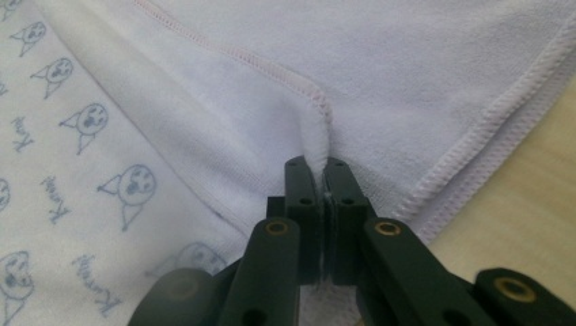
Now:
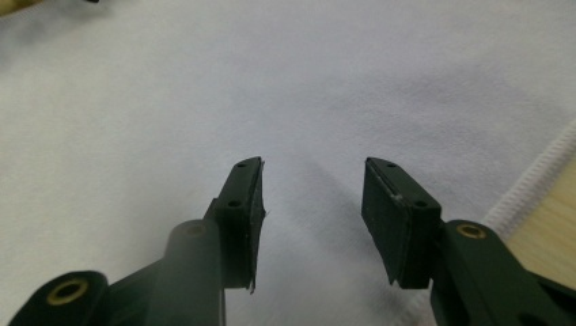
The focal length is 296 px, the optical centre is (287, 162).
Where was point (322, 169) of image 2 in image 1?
moved
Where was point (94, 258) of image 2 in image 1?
[27, 236]
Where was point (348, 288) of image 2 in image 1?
hidden
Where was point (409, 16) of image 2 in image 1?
out of view
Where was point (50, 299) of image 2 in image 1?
on the gripper
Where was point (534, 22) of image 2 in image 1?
out of view
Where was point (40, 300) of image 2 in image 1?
on the gripper
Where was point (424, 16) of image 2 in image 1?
out of view
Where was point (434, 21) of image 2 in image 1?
out of view
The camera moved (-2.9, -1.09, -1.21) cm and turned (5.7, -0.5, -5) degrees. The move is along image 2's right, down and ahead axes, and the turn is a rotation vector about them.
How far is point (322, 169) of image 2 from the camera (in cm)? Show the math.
Same point in image 1: it moved, so can't triangulate
Depth ~ 15.2 cm
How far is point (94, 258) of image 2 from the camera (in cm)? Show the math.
Same point in image 1: (27, 236)
Lens distortion: small
Without the rotation = (27, 236) rotated by (-5.7, 0.5, 5) degrees = (18, 244)
Disparity in x = 18 - 94 = -76 px
Pixels from centre = 18 - 287 = -269 px
Depth = (focal length * move right - pixels from centre * move ahead) / disparity = (296 * (-2.9) - (-269) * (-1.21)) / (-76) = (-858.4 - 325.49) / (-76) = -1183.89 / (-76) = 15.6 cm
